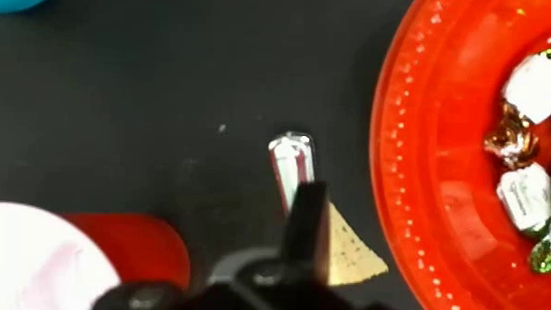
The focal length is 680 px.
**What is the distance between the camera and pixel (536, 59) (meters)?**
About 0.240 meters.

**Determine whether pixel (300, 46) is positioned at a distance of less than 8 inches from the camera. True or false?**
False

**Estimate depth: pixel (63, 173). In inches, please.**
12.1 inches.

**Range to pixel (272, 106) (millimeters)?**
Its depth is about 281 millimeters.

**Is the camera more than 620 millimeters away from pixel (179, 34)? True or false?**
False

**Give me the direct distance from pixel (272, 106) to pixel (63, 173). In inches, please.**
Roughly 3.7 inches.

